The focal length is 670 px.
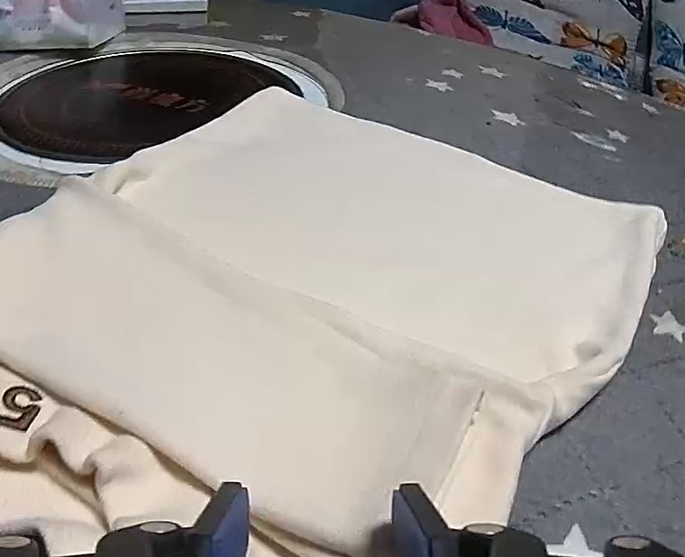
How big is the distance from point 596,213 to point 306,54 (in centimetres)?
33.0

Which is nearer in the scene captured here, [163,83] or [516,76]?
[163,83]

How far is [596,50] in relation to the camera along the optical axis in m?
1.707

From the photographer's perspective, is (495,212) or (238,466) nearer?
(238,466)

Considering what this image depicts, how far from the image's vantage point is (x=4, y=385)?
0.205 metres

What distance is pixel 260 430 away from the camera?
0.203 meters

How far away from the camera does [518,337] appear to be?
0.268m

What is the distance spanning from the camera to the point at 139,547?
0.087 metres

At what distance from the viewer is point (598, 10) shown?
1693 mm

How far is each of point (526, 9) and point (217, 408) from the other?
1.808 metres

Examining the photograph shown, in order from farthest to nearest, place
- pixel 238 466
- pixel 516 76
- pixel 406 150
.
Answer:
pixel 516 76 > pixel 406 150 > pixel 238 466

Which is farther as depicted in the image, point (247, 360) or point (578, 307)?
point (578, 307)

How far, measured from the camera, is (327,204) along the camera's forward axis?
345 mm

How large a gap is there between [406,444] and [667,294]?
0.676ft

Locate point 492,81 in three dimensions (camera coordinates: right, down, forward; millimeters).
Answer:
(137, -181, 584)

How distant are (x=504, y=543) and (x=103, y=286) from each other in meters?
0.200

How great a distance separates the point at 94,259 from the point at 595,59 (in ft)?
5.640

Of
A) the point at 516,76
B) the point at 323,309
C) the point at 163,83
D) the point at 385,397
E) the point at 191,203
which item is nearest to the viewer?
the point at 385,397

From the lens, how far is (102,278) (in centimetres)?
25.2

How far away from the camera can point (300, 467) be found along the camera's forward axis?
19.3cm

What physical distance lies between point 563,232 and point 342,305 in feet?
0.467

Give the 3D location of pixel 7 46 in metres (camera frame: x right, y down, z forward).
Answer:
(-0.309, -0.223, 0.543)

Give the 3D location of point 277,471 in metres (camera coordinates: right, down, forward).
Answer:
(-0.019, 0.056, 0.190)
